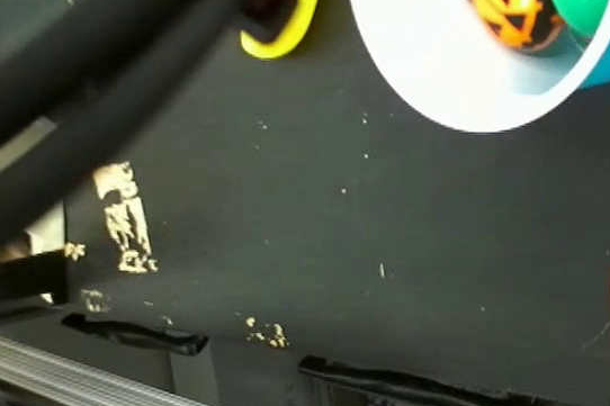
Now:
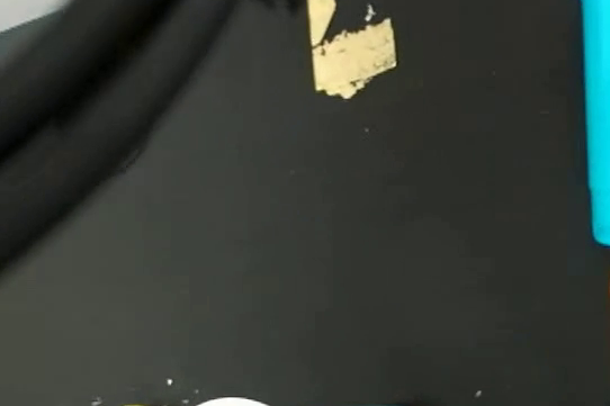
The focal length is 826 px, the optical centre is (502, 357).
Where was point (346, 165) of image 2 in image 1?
out of view
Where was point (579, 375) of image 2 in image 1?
out of view
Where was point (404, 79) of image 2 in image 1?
out of view
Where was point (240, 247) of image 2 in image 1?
out of view
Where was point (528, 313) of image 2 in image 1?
out of view
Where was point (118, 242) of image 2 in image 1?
out of view
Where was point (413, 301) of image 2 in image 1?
out of view
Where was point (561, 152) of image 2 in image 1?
out of view
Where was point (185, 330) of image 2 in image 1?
out of view
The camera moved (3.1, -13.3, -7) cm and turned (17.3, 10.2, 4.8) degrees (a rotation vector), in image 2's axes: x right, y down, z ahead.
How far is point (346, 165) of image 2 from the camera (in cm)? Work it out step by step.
Same point in image 1: out of view, so can't triangulate
Depth ≈ 42.7 cm
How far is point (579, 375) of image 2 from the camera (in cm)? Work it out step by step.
Same point in image 1: out of view, so can't triangulate
Depth ≈ 38.7 cm
